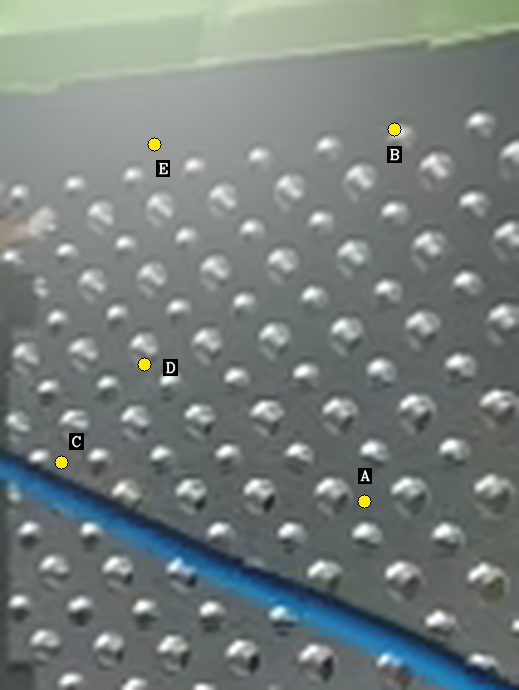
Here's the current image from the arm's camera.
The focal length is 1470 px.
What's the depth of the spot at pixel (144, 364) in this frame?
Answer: 0.392 meters
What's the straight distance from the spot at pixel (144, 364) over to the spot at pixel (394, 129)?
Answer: 0.088 meters
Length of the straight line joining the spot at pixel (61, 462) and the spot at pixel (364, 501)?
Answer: 0.091 meters
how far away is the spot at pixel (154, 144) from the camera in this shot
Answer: 0.411 meters
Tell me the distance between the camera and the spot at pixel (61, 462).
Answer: 0.394 meters
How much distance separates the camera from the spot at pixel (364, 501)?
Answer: 0.347 meters
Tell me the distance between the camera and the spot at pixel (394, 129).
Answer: 0.375 meters
